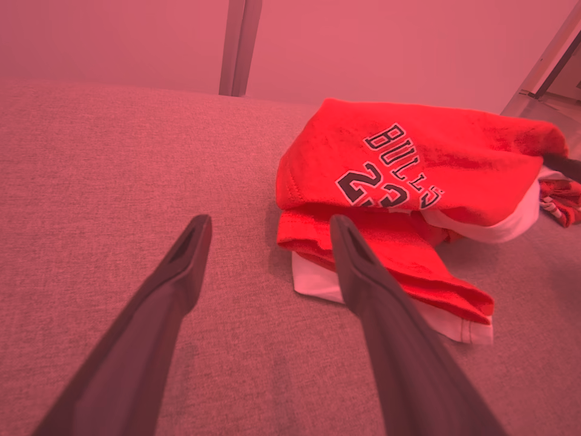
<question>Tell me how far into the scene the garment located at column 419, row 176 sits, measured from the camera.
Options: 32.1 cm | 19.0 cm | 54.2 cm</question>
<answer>19.0 cm</answer>
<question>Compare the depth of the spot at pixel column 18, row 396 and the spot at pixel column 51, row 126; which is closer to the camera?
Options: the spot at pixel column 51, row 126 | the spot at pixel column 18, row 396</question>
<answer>the spot at pixel column 18, row 396</answer>
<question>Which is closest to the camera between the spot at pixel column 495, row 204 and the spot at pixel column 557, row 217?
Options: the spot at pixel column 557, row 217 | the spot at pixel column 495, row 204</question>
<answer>the spot at pixel column 495, row 204</answer>
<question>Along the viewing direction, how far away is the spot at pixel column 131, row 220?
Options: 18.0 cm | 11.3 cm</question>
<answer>18.0 cm</answer>
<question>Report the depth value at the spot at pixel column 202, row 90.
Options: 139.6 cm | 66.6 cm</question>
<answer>66.6 cm</answer>
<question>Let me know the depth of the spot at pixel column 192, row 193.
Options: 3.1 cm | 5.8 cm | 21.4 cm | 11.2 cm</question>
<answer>21.4 cm</answer>
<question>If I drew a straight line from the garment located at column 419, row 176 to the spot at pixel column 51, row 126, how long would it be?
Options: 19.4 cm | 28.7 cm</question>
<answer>28.7 cm</answer>
